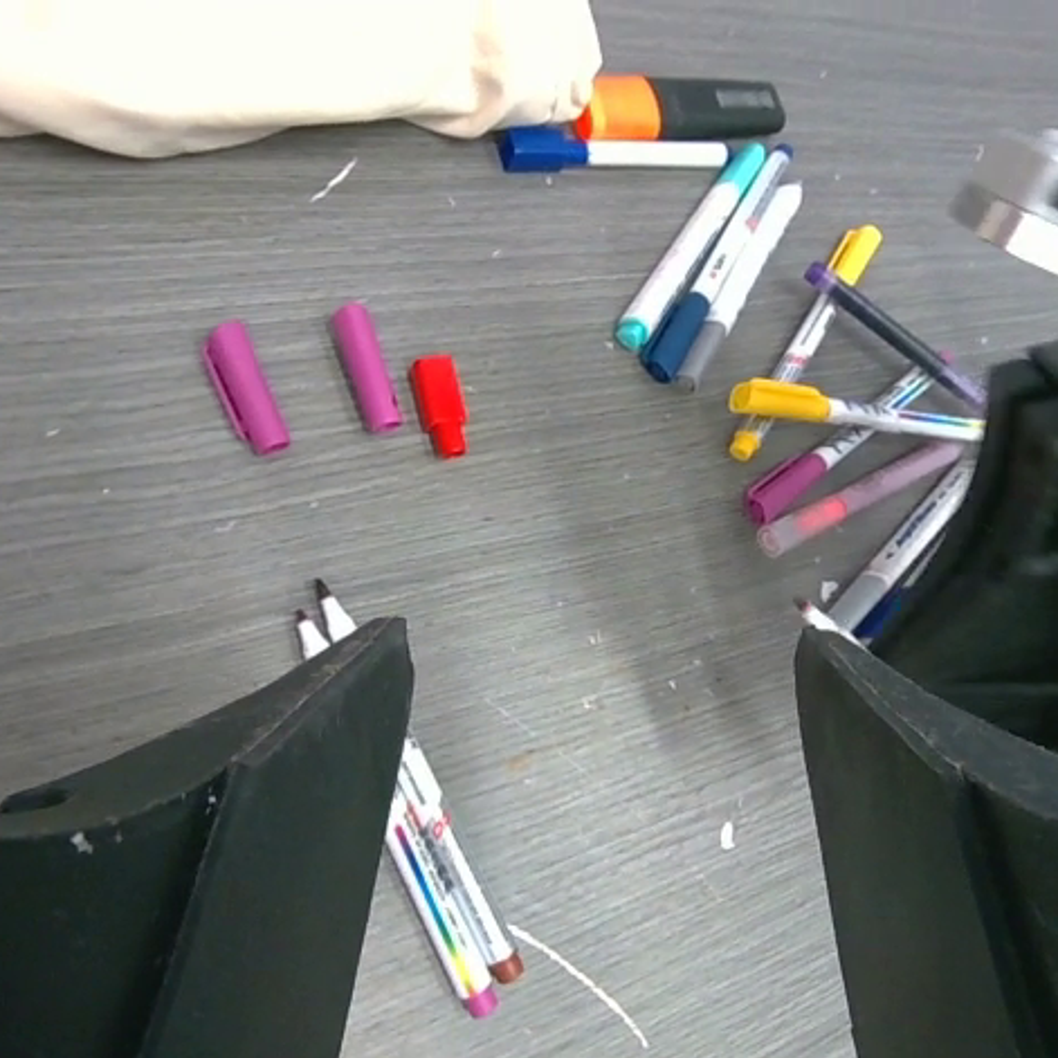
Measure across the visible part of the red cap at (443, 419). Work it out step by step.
Physical span ≈ 3.4 cm
Endpoints: (428, 355), (453, 456)
Span in the image = √((453 - 428)² + (456 - 355)²) = 104 px
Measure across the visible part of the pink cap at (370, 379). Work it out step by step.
Physical span ≈ 4.3 cm
Endpoints: (346, 307), (387, 430)
Span in the image = √((387 - 346)² + (430 - 307)²) = 130 px
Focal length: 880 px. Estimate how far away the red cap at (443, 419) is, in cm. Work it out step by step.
Depth = focal length · physical span / span in the image = 880 · 3.4 / 104 = 28.8 cm
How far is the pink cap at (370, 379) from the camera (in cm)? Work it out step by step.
Depth = focal length · physical span / span in the image = 880 · 4.3 / 130 = 29.1 cm
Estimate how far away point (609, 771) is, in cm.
30.0
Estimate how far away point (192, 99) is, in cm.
26.0
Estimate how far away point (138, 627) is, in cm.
25.0
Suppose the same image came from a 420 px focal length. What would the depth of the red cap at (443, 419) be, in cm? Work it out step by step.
Depth = focal length · physical span / span in the image = 420 · 3.4 / 104 = 13.7 cm
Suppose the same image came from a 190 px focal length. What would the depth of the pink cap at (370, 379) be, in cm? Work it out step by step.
Depth = focal length · physical span / span in the image = 190 · 4.3 / 130 = 6.3 cm
